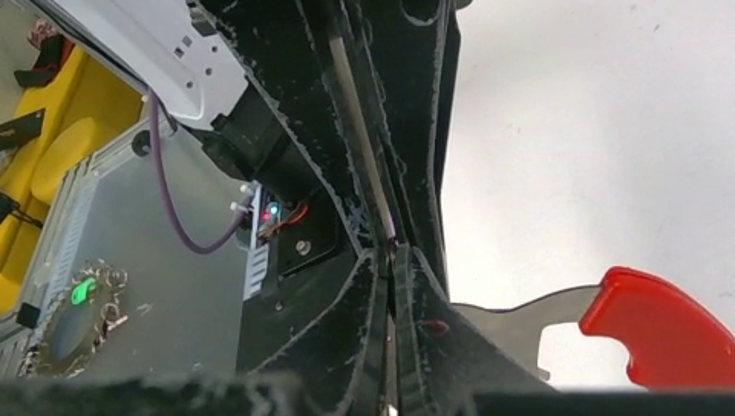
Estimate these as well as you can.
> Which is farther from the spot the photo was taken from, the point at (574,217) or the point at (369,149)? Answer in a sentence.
The point at (574,217) is farther.
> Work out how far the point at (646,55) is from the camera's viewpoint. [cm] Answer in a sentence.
That's 48.4 cm.
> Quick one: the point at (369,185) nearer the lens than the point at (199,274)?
yes
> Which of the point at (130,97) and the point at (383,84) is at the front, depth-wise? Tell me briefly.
The point at (383,84), it seems.
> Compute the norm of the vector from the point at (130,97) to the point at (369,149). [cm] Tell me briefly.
About 314.0 cm, straight-line.
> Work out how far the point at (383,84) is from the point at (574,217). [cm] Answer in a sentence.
I'd say 34.7 cm.
